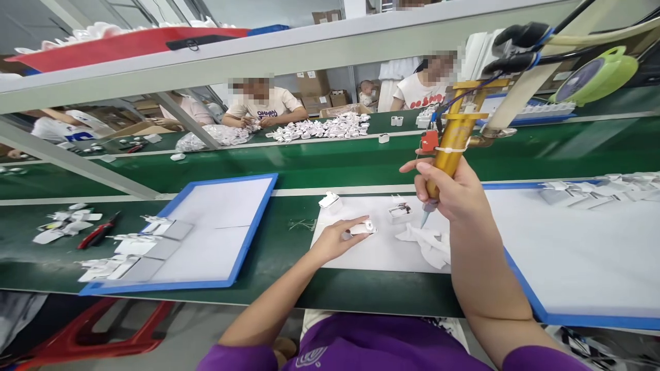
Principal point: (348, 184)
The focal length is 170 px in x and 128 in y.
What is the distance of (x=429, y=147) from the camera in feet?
0.635

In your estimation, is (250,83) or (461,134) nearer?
(461,134)

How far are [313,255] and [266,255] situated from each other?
0.194 m

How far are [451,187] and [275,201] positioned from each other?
1.681 ft

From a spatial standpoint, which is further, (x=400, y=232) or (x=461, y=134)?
(x=400, y=232)

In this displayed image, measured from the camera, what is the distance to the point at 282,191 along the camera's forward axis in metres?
0.569

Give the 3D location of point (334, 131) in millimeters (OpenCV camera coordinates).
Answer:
(-74, -359, 859)

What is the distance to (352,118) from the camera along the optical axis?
96.2 centimetres

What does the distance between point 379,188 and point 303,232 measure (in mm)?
284

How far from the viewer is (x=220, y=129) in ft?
3.337

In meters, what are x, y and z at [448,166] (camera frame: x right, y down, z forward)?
(0.116, -0.028, 0.196)

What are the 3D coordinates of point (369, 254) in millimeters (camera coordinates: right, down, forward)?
(43, 204, 365)

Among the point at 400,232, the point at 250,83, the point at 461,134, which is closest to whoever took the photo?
the point at 461,134

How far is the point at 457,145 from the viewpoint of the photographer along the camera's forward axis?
0.178 m

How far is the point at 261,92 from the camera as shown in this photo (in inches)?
37.28

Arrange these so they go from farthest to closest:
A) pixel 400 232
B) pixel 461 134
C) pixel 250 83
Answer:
pixel 250 83
pixel 400 232
pixel 461 134

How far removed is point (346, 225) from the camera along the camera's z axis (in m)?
0.334

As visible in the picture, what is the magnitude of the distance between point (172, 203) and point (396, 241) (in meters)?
0.757

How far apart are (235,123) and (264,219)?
3.049 feet

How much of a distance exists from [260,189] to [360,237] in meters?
0.414

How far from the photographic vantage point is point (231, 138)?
0.939 meters

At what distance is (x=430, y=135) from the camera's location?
0.608 ft
